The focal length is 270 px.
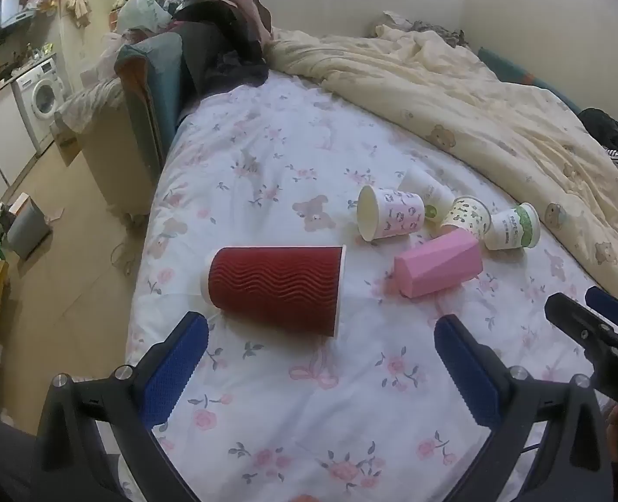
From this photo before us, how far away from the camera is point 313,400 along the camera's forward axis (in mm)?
216

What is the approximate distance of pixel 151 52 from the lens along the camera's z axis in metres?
0.30

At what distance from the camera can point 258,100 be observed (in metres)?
0.56

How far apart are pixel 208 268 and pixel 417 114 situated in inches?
20.31

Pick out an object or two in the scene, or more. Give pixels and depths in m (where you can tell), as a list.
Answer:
- pink faceted cup (438, 267): 0.264 m
- floor (71, 264)
- red ribbed paper cup (275, 288): 0.215 m
- grey bin (27, 230)
- washing machine (42, 95)
- floral bedsheet (275, 395): 0.215 m

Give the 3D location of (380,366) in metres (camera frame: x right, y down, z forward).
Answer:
(0.070, 0.116, 0.244)

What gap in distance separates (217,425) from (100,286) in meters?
0.89

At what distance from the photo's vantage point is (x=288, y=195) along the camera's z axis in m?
0.38

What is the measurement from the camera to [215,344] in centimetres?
24.2

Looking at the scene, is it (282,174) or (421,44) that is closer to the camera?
(282,174)

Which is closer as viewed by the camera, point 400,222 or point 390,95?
point 400,222

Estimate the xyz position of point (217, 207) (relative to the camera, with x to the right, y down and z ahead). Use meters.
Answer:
(-0.123, -0.057, 0.342)

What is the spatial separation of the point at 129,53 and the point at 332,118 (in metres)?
0.44

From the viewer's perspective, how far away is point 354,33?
1.12 metres

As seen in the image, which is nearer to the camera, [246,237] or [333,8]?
[246,237]

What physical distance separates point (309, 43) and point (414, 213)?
0.75 metres

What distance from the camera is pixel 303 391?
0.723ft

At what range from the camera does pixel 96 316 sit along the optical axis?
27.40 inches
